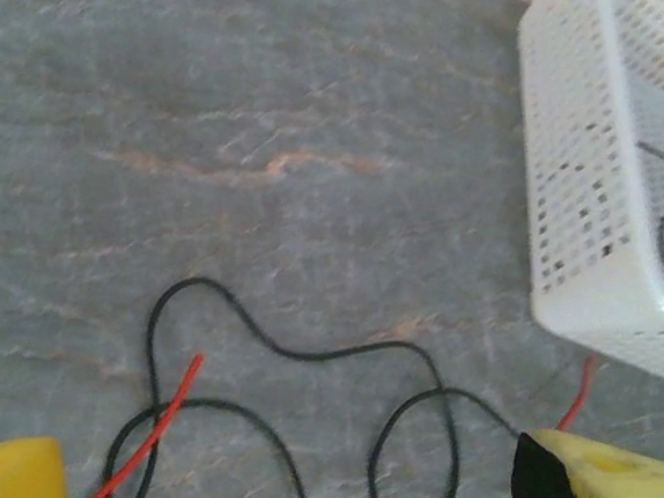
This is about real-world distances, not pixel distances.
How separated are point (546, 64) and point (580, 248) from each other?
0.527 feet

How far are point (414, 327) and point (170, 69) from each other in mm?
194

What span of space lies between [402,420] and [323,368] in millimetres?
52

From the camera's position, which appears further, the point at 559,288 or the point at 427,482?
the point at 559,288

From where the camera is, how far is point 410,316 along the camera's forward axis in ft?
1.19

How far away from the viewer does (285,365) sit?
0.31 meters

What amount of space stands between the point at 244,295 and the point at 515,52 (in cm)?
33.7

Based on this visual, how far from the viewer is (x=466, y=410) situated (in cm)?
35.8

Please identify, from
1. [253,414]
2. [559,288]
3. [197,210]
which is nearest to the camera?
[253,414]

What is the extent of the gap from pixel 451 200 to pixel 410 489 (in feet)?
0.59

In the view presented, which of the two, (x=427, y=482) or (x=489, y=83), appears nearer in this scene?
(x=427, y=482)

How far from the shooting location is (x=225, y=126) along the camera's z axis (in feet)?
1.12

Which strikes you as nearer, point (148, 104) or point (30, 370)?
point (30, 370)

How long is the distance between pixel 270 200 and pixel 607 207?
0.18 metres

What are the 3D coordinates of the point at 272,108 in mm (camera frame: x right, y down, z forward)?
(-34, -81, 363)

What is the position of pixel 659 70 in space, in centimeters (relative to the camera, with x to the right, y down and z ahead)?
(28.9, -15.8, 58.4)

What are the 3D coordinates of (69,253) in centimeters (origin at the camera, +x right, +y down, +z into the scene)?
(-11.5, 0.2, 27.0)

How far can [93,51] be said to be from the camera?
31.3 centimetres

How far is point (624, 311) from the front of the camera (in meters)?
0.34

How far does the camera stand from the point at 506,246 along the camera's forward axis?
42.7cm

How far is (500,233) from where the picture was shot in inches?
16.87

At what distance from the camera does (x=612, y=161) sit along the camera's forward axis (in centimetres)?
35.5

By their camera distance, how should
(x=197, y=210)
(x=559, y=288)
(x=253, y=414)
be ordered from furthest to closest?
(x=559, y=288) → (x=197, y=210) → (x=253, y=414)
